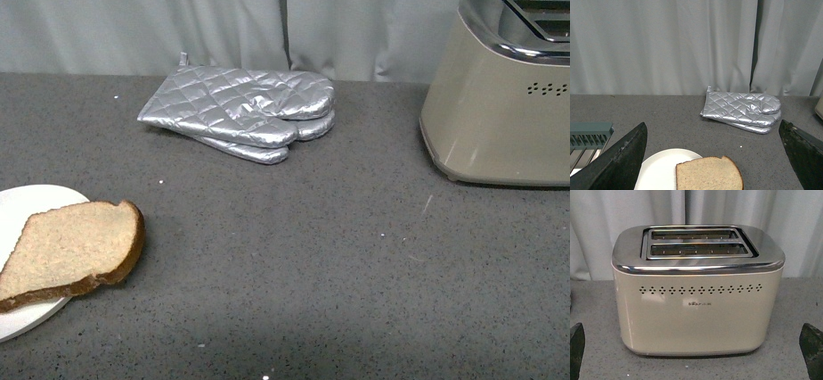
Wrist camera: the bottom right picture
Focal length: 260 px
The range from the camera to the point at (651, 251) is 37.2 cm.
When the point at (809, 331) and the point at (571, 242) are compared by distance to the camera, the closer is the point at (809, 331).
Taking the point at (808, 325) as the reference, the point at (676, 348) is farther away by 31.8 cm.
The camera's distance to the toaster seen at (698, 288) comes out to 35.6 cm.
